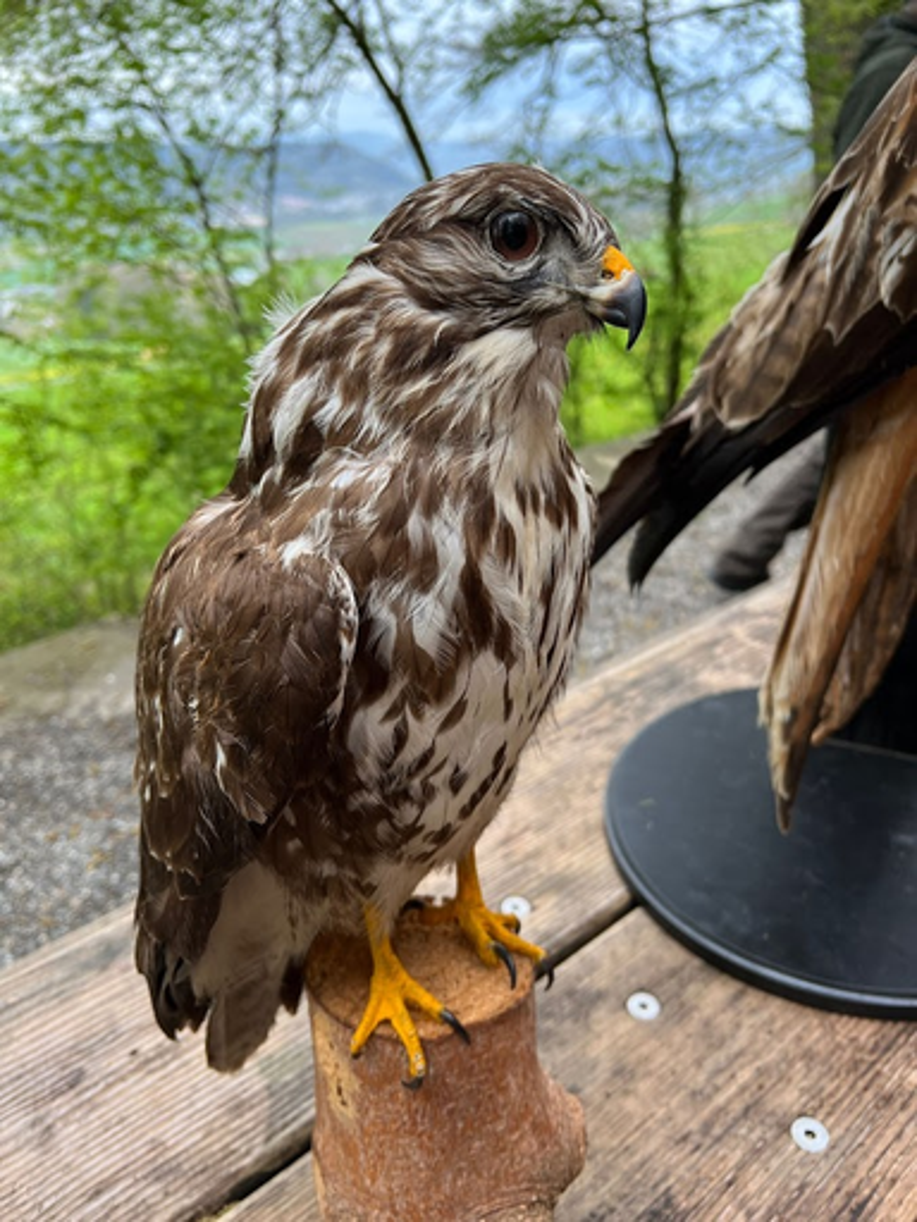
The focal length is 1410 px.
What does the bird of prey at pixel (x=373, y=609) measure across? Approx. 19 centimeters
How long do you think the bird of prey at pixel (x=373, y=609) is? Approx. 45 centimeters
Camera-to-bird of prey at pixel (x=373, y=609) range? Approx. 66 centimeters
